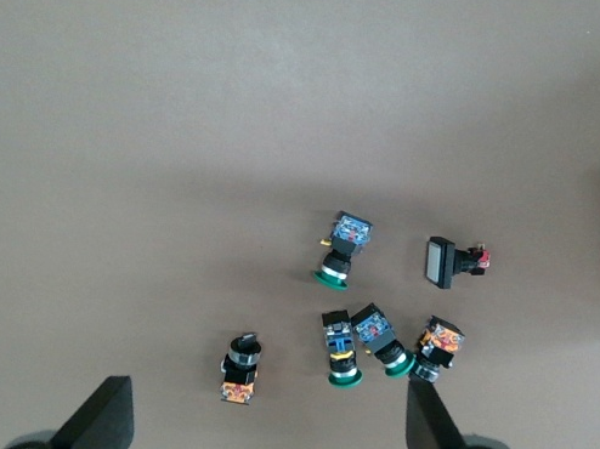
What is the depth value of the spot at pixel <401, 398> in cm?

55.7 cm

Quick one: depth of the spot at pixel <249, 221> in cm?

50.6 cm

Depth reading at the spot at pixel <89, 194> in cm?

49.7 cm

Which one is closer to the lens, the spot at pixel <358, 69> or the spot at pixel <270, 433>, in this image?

The spot at pixel <358, 69>

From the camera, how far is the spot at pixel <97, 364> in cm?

54.0 cm

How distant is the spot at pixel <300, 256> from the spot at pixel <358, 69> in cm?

20.5 cm

